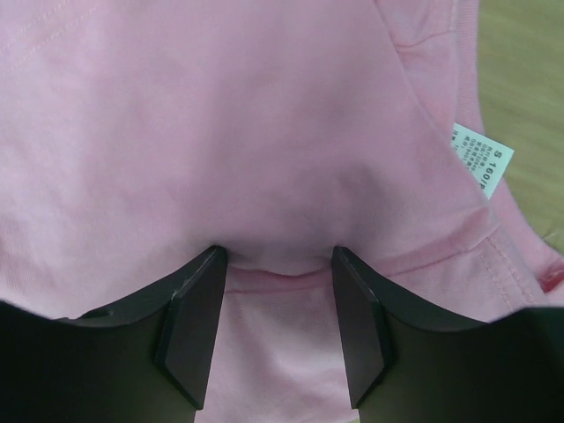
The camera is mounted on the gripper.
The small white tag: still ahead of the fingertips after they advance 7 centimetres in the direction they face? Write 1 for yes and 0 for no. 0
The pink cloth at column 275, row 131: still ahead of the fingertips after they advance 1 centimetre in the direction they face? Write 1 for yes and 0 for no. 1
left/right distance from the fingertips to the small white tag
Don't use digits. right nine centimetres
